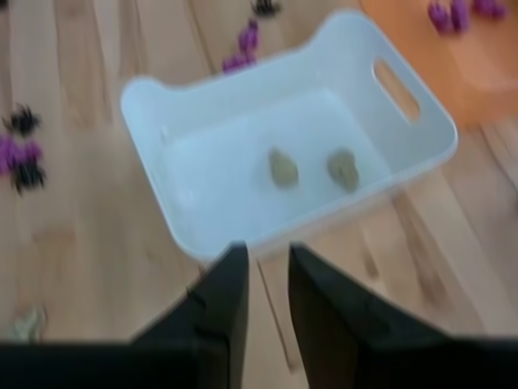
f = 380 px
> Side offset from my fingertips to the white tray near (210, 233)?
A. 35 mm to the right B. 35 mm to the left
B.
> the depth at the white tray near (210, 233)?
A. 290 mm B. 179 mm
A.
